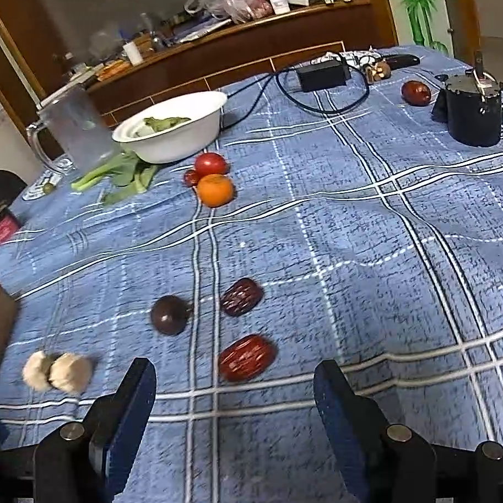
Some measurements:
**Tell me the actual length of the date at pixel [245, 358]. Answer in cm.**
3.2

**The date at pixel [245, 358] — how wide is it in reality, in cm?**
2.1

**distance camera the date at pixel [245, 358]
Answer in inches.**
6.9

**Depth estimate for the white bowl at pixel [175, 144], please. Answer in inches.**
14.5

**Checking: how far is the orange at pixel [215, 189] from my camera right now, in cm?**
29.3

